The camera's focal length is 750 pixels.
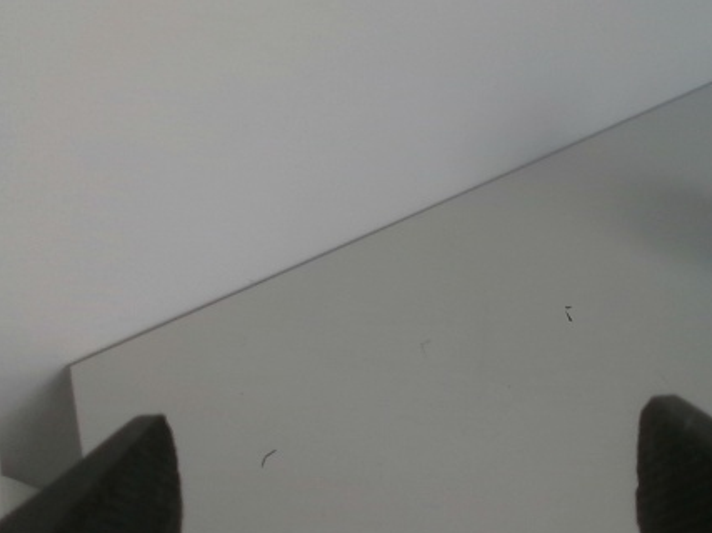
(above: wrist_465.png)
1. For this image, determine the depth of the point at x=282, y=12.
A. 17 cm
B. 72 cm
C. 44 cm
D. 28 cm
C.
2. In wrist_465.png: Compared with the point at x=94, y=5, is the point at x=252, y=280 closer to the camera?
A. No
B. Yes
A.
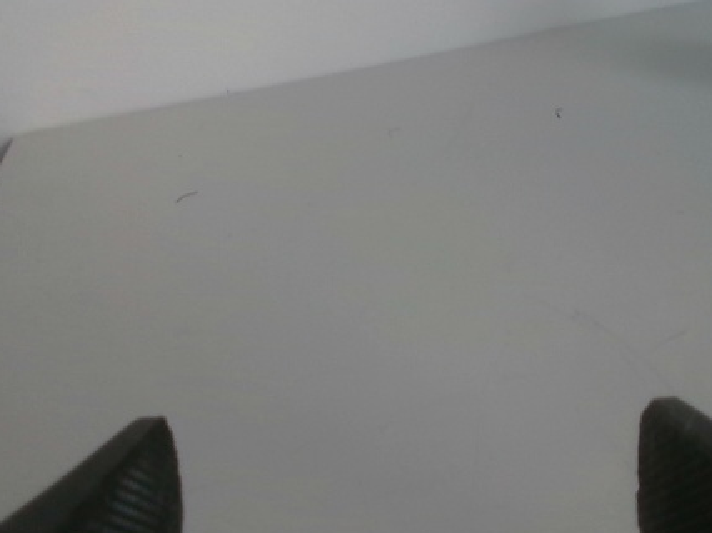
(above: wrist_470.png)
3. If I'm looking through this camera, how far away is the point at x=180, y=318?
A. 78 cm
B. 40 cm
B.
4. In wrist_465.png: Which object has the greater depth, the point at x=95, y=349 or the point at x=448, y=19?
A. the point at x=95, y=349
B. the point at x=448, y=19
A.
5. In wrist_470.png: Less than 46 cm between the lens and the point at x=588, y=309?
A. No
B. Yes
B.
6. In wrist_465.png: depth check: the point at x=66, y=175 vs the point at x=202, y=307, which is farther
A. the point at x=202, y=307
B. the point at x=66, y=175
A.
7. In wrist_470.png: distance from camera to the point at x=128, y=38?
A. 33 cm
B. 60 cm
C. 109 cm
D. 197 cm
B.
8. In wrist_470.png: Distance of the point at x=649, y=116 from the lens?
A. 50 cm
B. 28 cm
A.
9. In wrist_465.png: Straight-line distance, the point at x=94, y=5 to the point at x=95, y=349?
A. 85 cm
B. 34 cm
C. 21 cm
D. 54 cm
B.
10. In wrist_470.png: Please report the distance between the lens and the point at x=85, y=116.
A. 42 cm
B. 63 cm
B.
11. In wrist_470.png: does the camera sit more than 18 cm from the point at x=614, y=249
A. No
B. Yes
B.
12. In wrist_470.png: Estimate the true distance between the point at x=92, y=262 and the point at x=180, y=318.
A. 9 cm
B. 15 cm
A.
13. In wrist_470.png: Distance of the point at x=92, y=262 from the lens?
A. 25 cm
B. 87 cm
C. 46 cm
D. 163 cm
C.
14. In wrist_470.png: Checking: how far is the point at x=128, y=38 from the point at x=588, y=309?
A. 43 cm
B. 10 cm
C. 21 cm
A.
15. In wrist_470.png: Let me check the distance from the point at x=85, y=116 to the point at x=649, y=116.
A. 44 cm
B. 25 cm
A.
